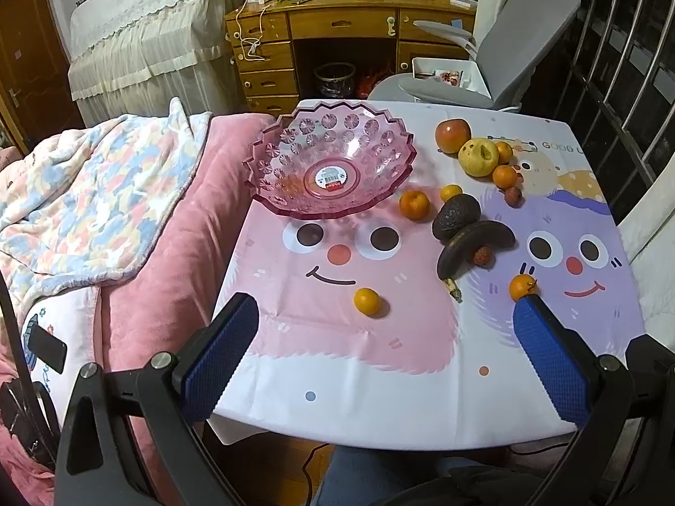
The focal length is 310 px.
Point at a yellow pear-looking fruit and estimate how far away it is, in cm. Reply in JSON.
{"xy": [477, 158], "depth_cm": 49.0}
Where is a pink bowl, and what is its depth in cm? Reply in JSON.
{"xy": [331, 172], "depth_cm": 53.0}
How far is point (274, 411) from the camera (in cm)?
29.6
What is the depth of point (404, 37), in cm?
119.1
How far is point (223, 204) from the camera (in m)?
0.691
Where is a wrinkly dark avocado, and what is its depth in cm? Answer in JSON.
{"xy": [455, 216], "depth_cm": 41.6}
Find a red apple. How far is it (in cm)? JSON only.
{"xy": [452, 135], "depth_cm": 52.8}
